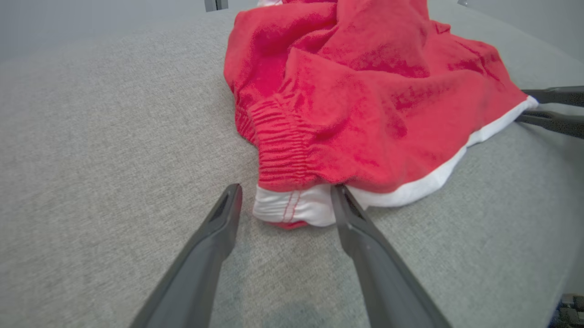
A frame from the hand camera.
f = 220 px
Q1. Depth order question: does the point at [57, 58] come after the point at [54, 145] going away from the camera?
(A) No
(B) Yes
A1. B

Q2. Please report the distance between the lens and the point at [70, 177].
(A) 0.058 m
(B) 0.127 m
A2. B

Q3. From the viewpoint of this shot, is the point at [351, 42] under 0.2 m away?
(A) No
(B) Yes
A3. B

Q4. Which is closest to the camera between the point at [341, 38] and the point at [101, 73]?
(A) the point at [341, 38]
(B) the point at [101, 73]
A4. A

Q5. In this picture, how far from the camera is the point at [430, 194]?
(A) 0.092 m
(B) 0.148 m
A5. B

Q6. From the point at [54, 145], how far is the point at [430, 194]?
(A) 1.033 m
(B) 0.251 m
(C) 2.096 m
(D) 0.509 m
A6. B

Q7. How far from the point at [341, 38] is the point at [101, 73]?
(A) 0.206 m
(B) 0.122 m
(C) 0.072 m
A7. A

